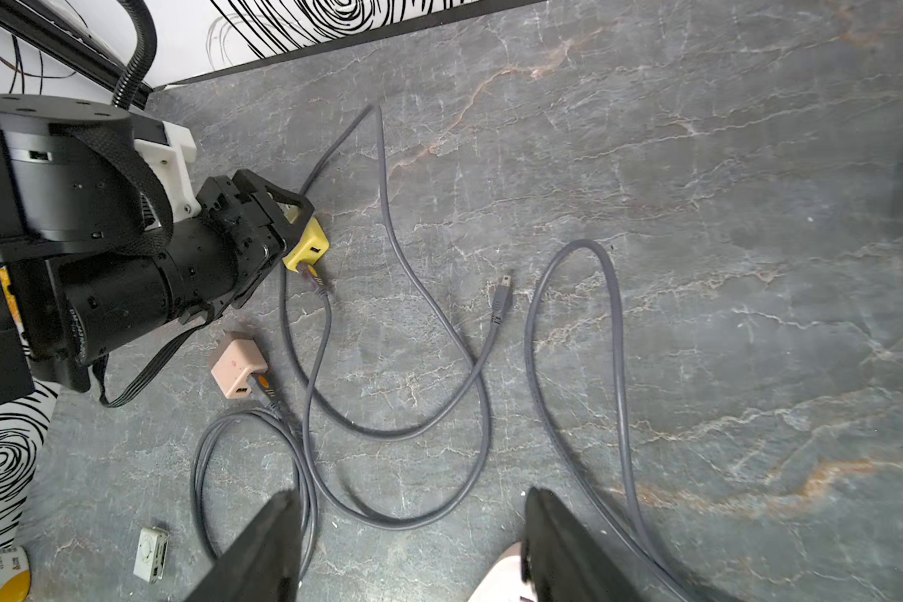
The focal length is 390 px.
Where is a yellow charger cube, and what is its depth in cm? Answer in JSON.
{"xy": [313, 244], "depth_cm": 35.3}
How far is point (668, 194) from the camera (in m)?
0.245
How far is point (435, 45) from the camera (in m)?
0.359
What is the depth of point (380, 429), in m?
0.303
